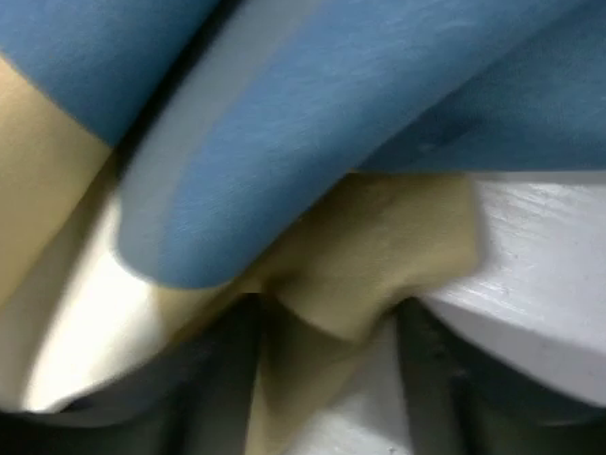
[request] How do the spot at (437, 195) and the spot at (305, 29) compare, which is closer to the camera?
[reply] spot at (305, 29)
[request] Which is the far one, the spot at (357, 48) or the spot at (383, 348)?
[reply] spot at (383, 348)
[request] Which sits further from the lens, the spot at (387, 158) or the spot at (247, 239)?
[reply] spot at (387, 158)
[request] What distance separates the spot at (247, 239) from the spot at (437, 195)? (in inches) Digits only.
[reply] 2.2
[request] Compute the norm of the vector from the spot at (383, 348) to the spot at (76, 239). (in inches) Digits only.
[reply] 3.4
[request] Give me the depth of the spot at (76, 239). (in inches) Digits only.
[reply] 5.3
